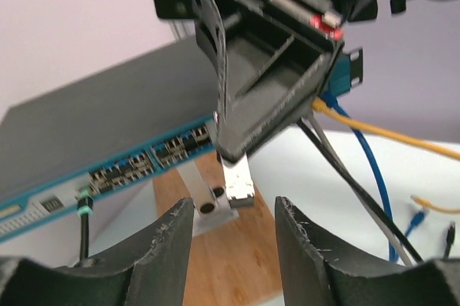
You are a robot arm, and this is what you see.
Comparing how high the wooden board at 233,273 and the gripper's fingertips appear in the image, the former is lower.
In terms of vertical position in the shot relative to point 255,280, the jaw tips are further up.
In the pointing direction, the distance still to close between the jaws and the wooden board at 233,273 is 11 centimeters.
